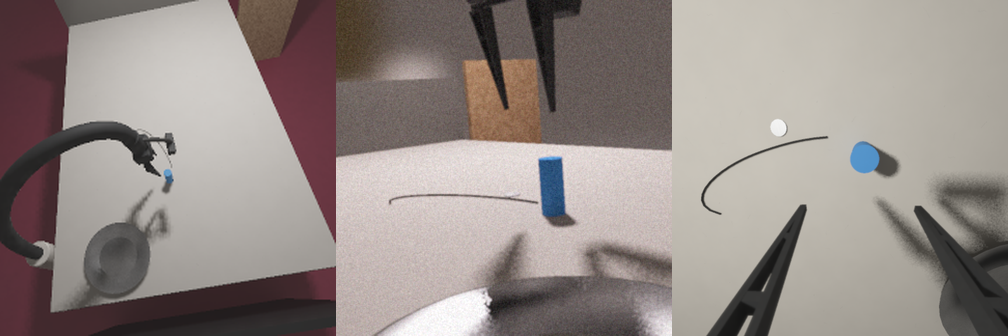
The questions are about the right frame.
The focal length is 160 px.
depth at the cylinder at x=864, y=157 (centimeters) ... 16.8
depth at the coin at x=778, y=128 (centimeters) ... 24.2
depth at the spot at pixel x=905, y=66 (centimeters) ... 20.8
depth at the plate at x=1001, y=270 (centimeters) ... 24.9
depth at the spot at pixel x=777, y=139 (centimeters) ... 24.8
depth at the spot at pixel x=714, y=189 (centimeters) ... 28.0
